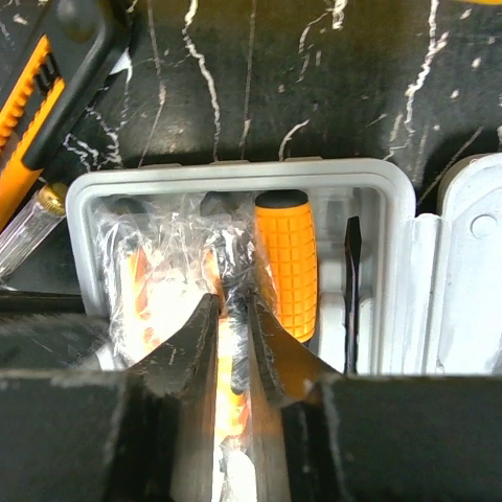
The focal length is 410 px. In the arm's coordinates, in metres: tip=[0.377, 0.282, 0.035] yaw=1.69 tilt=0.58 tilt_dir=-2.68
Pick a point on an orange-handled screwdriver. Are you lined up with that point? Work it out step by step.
Orange-handled screwdriver: pixel (286, 261)
Spot straight below the gripper: (234, 308)
Offset right in the image ≈ 0.019 m
Offset up in the image ≈ 0.020 m
Image right, in the arm's axes = (cos(yaw), sin(yaw)) = (cos(1.69), sin(1.69)) = (-0.119, 0.993)
Image up, in the arm's axes = (-sin(yaw), cos(yaw)) = (-0.993, -0.119)
Move = offset right × image right + offset up × image up = 0.019 × (-0.119, 0.993) + 0.020 × (-0.993, -0.119) = (-0.022, 0.016) m
Goal = tip + move = (0.377, 0.282) + (-0.022, 0.016) = (0.355, 0.298) m
Length of the move = √((-0.022)² + 0.016²) = 0.027 m
Lined up (within 0.02 m)? 0.027 ≥ 0.02, so no
